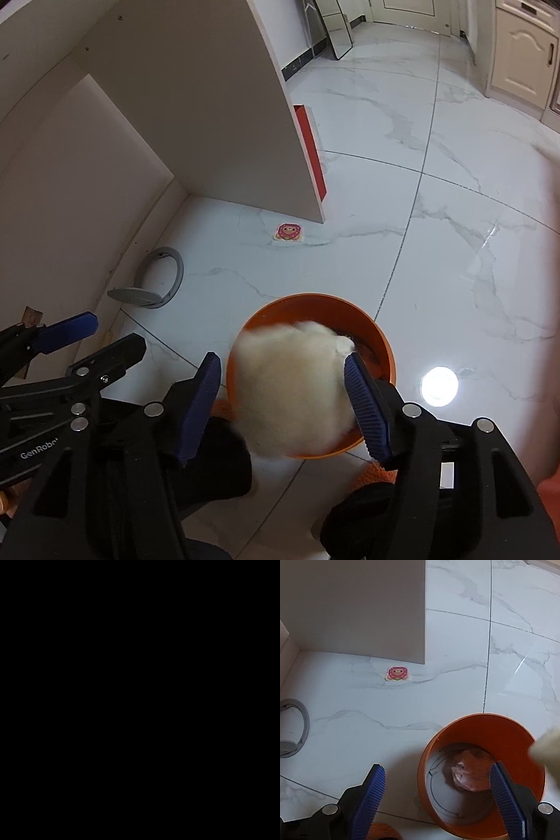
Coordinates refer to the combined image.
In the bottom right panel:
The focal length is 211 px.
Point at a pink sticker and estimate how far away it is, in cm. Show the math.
Pixel: (397, 673)
Endpoints: (386, 674), (408, 674)
Apparent size = 408 - 386 = 22 px
Real size ≈ 7.4 cm
Distance from the camera = focal length * real size / apparent size = 211 * 7.4 / 22 = 71.0 cm
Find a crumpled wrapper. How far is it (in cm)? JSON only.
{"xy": [468, 771], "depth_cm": 53.5}
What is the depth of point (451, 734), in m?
0.455
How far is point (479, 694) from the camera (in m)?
0.679
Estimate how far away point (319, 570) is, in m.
0.365
